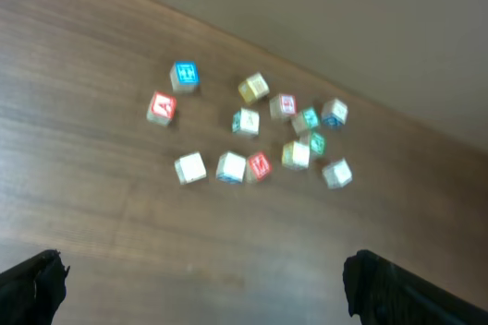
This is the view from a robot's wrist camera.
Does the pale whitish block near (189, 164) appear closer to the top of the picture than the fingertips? yep
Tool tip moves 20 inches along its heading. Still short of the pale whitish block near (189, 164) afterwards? nope
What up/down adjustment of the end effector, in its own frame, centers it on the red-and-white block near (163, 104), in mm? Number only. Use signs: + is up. -38
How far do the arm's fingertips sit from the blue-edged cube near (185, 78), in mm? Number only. 356
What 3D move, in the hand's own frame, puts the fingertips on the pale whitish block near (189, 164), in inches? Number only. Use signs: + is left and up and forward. +1.1, -4.2, +11.0
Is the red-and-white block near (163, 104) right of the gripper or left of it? left
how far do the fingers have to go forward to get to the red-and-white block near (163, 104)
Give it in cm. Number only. 31.9
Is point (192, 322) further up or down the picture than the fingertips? down
